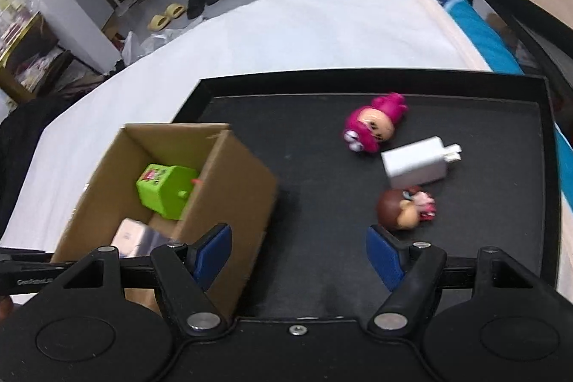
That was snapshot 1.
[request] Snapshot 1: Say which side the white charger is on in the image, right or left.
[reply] right
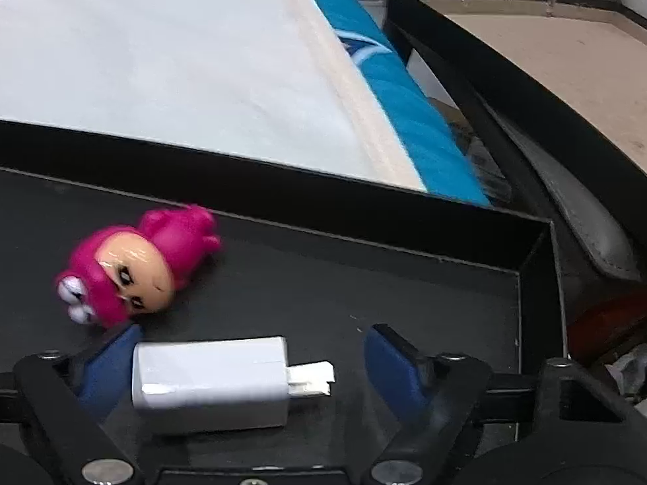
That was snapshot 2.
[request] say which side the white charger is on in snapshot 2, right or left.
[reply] left
